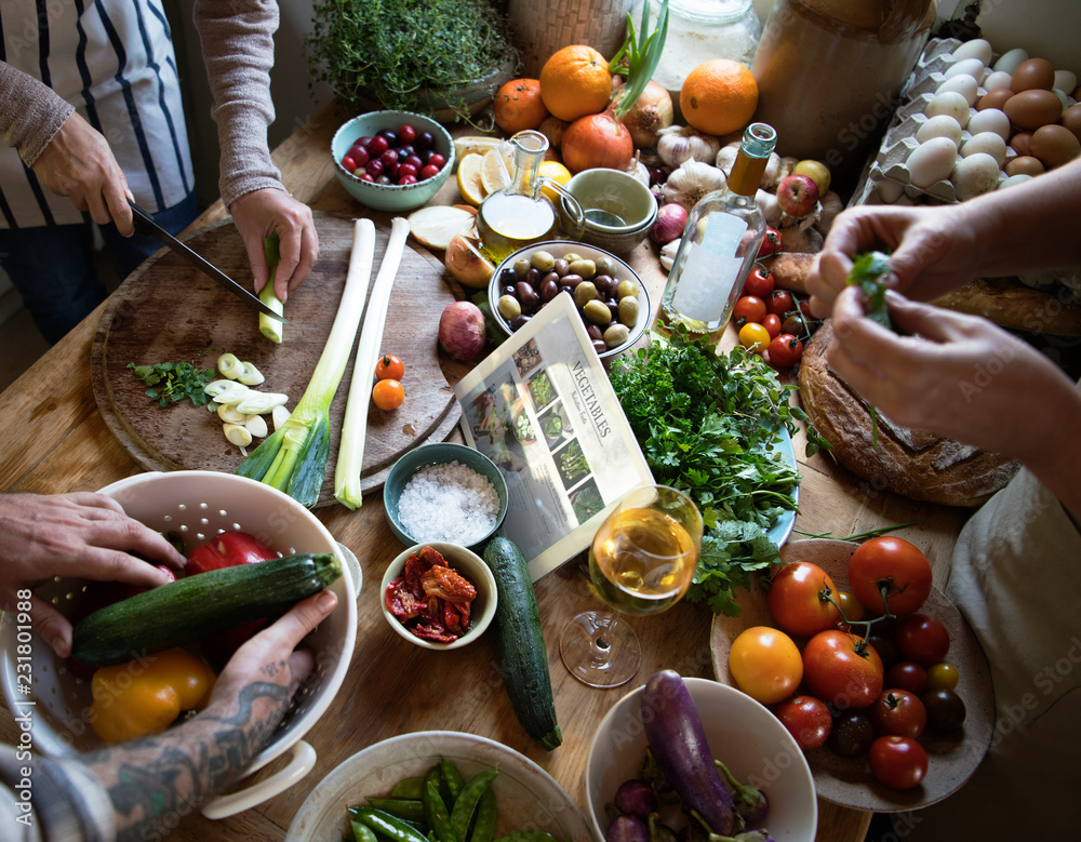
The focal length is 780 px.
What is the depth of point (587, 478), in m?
0.714
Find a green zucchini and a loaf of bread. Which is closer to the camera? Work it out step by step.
Green zucchini: pixel (199, 606), depth ≈ 55.9 cm
Loaf of bread: pixel (896, 443), depth ≈ 84.1 cm
Compare the depths: 55.9 < 84.1
Answer: green zucchini
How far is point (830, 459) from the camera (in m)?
0.883
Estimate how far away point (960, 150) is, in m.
0.947
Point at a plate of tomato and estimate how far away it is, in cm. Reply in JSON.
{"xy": [859, 677], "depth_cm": 67.3}
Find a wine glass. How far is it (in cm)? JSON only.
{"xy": [632, 580], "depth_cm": 61.4}
